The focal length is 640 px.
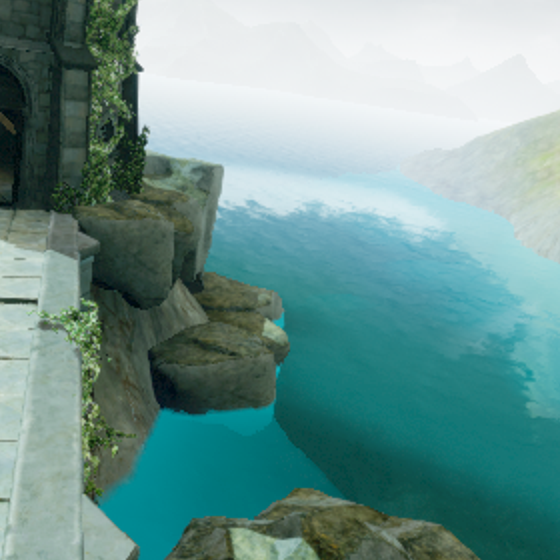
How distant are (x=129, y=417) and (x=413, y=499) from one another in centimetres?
1640

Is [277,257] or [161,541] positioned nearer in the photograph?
[161,541]

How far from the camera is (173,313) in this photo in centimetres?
1979

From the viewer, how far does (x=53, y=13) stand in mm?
15123

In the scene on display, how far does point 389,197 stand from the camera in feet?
218

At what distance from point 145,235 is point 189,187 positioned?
9282 millimetres

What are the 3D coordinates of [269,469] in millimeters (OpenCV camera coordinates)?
(-382, 5574, 20301)

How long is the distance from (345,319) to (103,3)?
90.8 ft

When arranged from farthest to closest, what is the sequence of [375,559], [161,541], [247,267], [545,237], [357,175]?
1. [357,175]
2. [247,267]
3. [545,237]
4. [161,541]
5. [375,559]

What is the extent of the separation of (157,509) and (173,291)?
698 centimetres

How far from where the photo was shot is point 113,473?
1493 centimetres

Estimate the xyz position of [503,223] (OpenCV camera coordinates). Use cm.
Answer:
(1889, -517, 5514)

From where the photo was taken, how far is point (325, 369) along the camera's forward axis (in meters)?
37.2

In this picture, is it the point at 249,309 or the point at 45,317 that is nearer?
the point at 45,317

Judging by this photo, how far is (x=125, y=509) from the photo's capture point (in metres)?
14.6

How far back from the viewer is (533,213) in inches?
2060

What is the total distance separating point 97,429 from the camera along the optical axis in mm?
14992

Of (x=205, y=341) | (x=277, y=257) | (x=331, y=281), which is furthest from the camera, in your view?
(x=277, y=257)

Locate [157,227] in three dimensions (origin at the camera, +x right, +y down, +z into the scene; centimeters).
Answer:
(-319, -144, 1630)

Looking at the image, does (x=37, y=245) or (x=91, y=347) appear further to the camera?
(x=37, y=245)

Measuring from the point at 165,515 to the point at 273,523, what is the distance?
431cm

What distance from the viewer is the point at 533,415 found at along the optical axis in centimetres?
3226

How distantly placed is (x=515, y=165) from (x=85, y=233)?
180 feet
